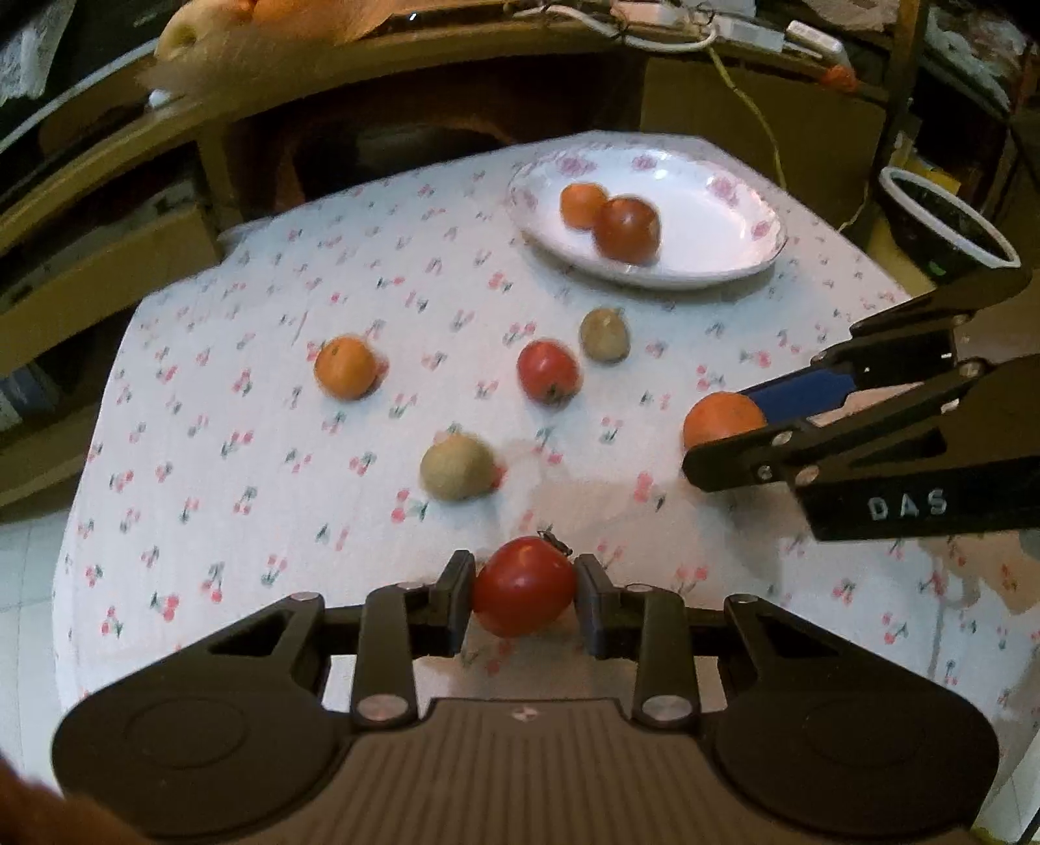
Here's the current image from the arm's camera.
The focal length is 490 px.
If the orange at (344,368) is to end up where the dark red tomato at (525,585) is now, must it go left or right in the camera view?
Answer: right
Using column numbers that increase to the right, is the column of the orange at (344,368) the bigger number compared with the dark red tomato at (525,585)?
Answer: no
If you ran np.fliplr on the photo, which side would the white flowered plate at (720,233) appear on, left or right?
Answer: left
